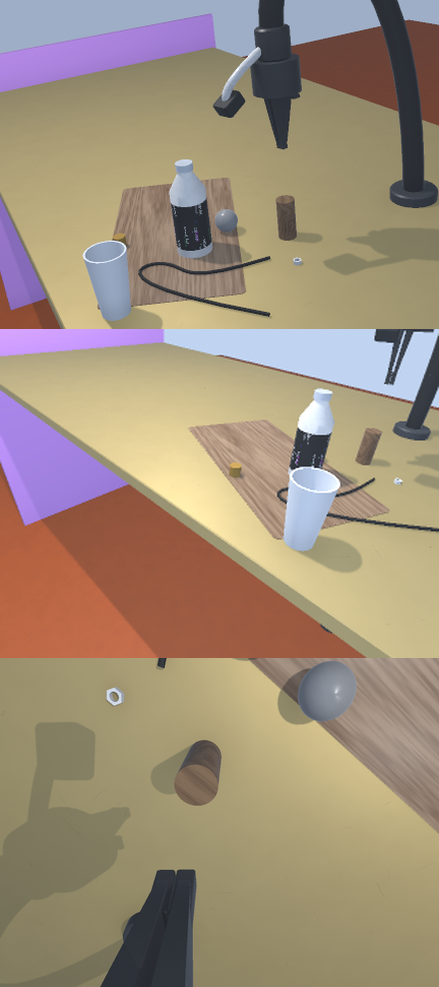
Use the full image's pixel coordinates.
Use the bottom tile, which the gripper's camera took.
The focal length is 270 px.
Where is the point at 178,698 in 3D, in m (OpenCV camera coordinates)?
(-0.037, -0.111, 0.238)

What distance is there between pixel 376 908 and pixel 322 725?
26.3 cm

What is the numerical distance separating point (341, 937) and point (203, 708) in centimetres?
36.7

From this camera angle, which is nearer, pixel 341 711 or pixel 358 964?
pixel 341 711

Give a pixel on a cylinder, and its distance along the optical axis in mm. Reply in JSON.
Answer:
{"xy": [198, 774], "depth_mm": 194}

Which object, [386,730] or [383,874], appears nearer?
[386,730]

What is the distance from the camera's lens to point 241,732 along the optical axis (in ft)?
0.822

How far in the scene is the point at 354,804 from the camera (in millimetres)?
284

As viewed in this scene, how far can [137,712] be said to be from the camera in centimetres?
24.5

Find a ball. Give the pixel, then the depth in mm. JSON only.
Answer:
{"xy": [326, 690], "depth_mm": 192}

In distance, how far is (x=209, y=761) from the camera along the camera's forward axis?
0.675ft

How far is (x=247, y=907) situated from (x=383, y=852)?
18.2cm

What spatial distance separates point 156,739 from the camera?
25.7 cm

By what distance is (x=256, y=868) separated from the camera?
33.3 centimetres

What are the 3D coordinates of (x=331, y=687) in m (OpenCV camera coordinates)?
(0.080, -0.097, 0.191)

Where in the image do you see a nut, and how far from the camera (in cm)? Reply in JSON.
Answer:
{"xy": [110, 696], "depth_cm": 23.6}

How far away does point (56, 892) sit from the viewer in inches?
14.51

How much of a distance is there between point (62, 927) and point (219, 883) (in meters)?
0.260

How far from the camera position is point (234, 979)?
0.459 meters

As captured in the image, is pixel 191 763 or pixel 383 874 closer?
pixel 191 763
